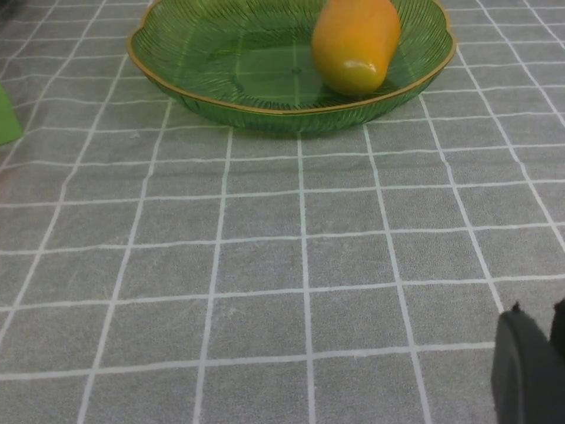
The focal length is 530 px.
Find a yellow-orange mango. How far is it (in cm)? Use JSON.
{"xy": [356, 31], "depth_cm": 37.3}
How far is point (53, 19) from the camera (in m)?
0.517
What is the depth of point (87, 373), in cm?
23.6
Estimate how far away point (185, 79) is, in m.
0.419
